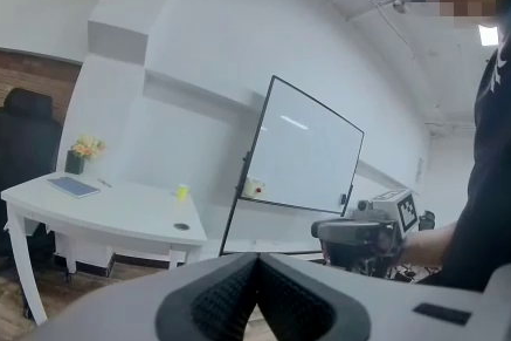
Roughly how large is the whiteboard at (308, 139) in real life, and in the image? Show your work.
True size ≈ 86.1 cm
Endpoints: (292, 205), (318, 102)
Size in pixels = √((318 − 292)² + (205 − 102)²) = 106 px
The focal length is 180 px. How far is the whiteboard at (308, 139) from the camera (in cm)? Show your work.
Distance from the camera = focal length × true size ÷ size in pixels = 180 × 86.1 ÷ 106 = 146.2 cm
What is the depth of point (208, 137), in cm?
130.3
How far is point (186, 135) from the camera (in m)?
1.232
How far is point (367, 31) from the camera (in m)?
1.647
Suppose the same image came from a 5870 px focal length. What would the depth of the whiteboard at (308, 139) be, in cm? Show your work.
Distance from the camera = focal length × true size ÷ size in pixels = 5870 × 86.1 ÷ 106 = 4768.0 cm
